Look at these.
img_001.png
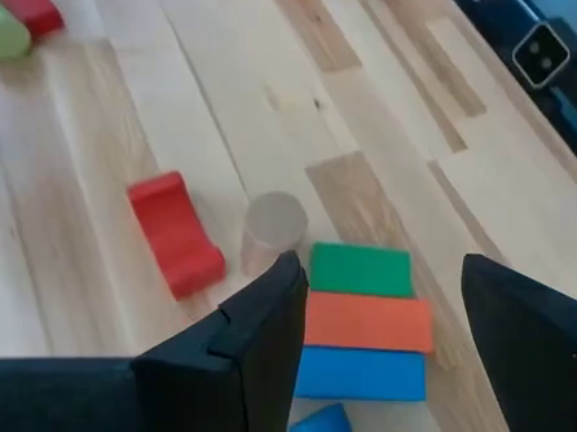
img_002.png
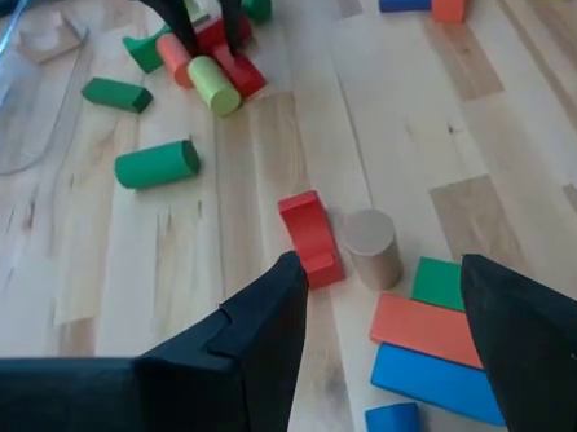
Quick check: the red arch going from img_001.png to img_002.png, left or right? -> right
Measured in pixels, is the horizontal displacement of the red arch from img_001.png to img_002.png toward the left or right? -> right
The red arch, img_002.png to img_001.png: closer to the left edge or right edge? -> left edge
